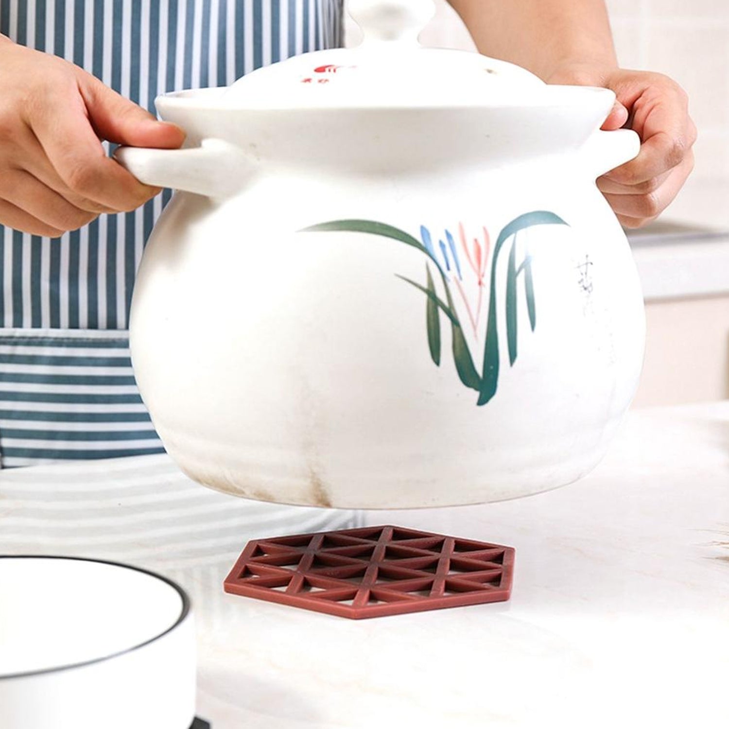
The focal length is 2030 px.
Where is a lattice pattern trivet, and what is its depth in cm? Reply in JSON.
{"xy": [373, 572], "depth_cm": 113.4}
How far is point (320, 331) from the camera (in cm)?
102.9
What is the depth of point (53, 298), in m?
1.50
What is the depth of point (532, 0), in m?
1.54
